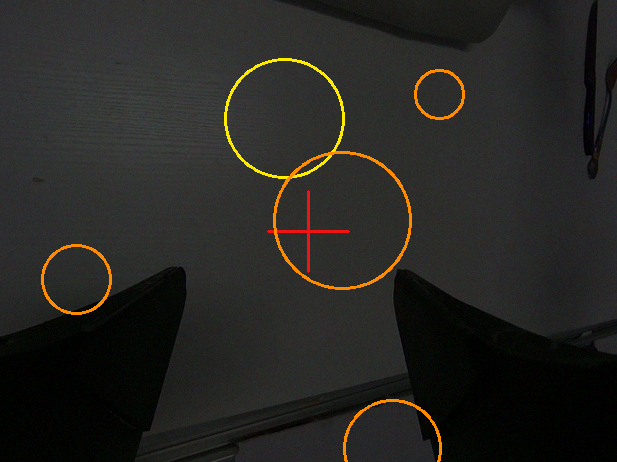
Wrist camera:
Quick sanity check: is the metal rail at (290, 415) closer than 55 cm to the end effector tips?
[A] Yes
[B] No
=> A
